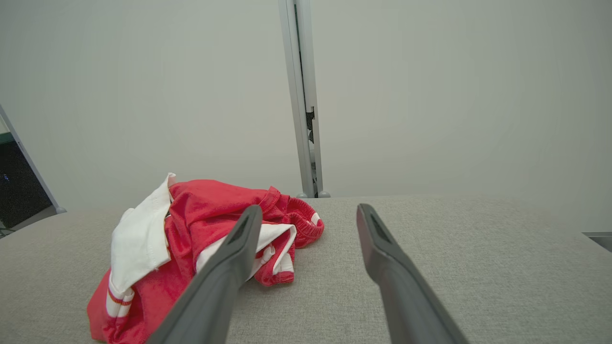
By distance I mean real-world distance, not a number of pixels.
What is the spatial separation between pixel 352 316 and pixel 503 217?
0.954 ft

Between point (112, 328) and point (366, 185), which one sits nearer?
point (112, 328)

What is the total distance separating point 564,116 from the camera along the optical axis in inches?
22.51

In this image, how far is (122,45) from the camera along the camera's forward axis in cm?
61.4

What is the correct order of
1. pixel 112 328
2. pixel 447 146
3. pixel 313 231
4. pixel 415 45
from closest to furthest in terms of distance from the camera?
pixel 112 328
pixel 313 231
pixel 415 45
pixel 447 146

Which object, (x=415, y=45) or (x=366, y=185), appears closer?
(x=415, y=45)

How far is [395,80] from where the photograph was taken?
0.594 metres

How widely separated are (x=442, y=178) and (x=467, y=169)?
0.231 ft

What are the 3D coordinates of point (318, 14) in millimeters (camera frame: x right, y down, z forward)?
(34, -373, 559)

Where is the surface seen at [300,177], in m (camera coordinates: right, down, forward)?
(-0.012, 0.023, 0.723)

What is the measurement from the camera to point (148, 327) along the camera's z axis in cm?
18.2

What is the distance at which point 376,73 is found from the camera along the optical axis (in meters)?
0.593

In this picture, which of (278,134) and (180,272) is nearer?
(180,272)

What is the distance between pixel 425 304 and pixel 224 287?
0.183ft

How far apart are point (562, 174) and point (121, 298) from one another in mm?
979

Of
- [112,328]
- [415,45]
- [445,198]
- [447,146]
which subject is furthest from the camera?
[447,146]

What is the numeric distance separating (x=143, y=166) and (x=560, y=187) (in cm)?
125.0

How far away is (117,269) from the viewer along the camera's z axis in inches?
7.82

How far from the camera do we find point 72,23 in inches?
23.56

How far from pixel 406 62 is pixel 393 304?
0.633 meters

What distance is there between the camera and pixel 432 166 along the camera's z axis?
0.667m

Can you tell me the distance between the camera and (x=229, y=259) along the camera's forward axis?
0.077 meters

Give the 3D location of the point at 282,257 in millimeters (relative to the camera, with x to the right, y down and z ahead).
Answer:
(-22, 86, 232)
